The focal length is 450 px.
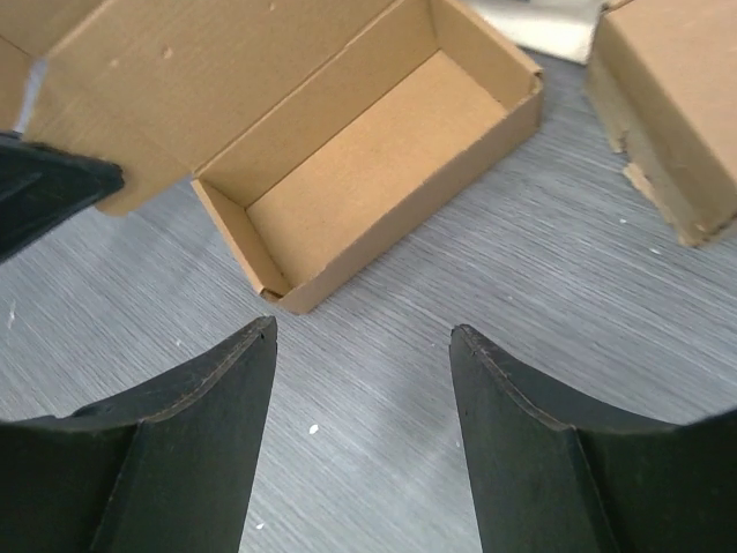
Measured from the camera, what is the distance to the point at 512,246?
251mm

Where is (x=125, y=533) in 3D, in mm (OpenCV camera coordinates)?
(-35, 37, 64)

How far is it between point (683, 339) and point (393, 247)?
0.156 metres

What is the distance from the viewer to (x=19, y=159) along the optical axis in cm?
19.8

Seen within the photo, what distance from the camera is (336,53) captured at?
0.836ft

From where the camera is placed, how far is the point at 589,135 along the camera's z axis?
0.252 meters

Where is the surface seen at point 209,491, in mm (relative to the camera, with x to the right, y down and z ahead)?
(-31, 42, 89)

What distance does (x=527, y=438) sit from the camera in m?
0.077

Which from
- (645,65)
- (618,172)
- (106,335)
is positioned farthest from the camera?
(106,335)

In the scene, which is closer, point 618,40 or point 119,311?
point 618,40

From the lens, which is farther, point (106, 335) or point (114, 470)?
point (106, 335)

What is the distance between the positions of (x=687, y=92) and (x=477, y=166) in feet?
0.327

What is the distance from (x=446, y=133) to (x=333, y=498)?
22.3 centimetres

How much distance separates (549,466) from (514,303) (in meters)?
0.183

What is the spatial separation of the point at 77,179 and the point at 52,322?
0.595 ft

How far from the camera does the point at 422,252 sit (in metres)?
0.266

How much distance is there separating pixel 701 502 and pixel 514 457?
0.043 m

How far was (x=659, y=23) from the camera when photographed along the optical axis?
0.640 ft

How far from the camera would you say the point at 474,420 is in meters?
0.114

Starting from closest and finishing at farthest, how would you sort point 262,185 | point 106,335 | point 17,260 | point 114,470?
1. point 114,470
2. point 262,185
3. point 106,335
4. point 17,260

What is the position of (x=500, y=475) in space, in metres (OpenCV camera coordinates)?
(0.027, 0.040, 0.091)

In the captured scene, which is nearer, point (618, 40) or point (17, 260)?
point (618, 40)

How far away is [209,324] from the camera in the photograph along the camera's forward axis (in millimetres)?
300
